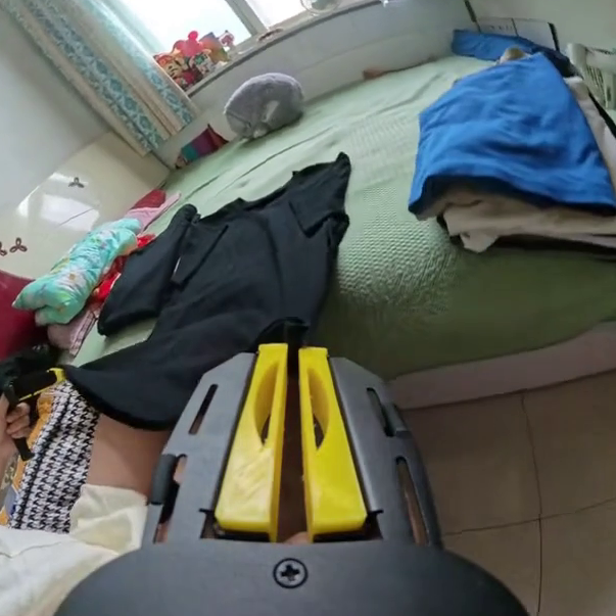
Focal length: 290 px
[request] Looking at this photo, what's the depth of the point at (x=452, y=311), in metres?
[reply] Maybe 0.288 metres.
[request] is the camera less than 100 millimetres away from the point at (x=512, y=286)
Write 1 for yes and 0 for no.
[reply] 0
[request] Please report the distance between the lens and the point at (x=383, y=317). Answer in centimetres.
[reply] About 32.0 centimetres from the camera.
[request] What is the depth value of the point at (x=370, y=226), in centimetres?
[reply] Looks like 37.2 centimetres.
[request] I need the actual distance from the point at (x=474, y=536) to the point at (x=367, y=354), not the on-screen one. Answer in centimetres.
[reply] They're about 47.0 centimetres apart.
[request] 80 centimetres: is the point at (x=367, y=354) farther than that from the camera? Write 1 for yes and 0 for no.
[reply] 0
